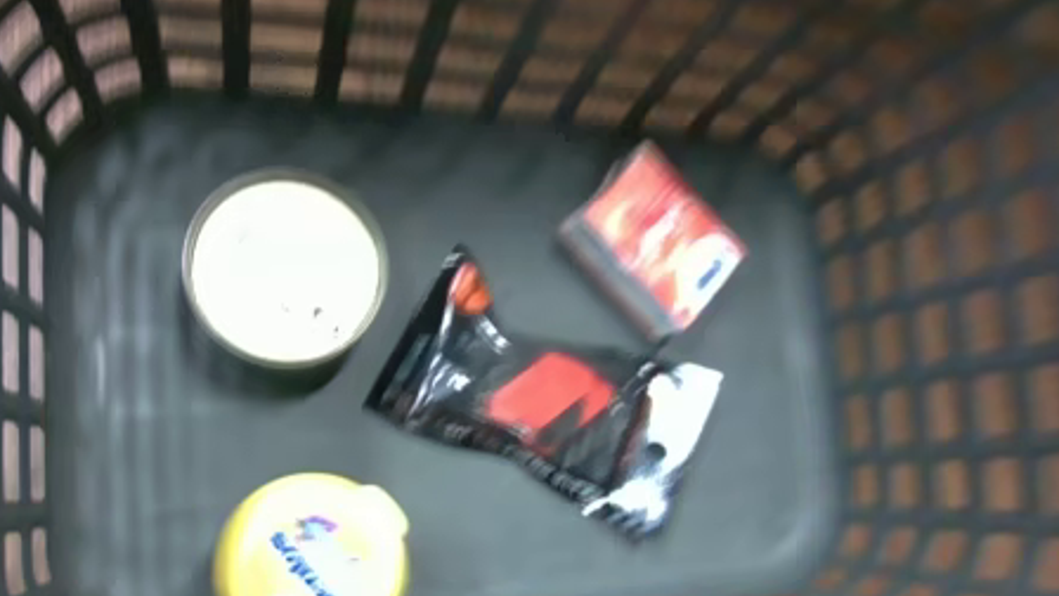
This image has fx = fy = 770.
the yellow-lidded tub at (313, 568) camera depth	22.4 cm.
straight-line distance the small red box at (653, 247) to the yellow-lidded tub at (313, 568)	21.4 cm.
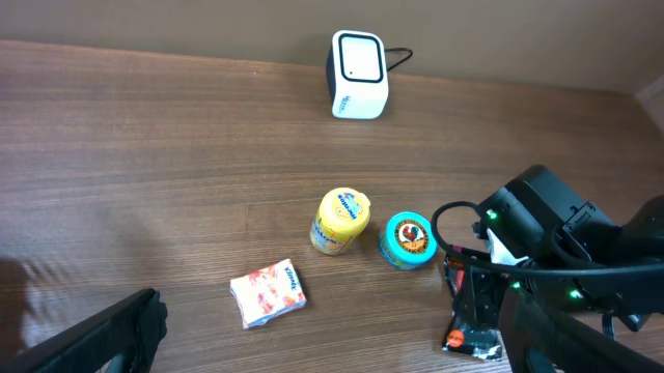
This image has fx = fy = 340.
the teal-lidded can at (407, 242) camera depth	43.5 cm.
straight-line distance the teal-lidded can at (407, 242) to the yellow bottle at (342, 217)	11.6 cm.
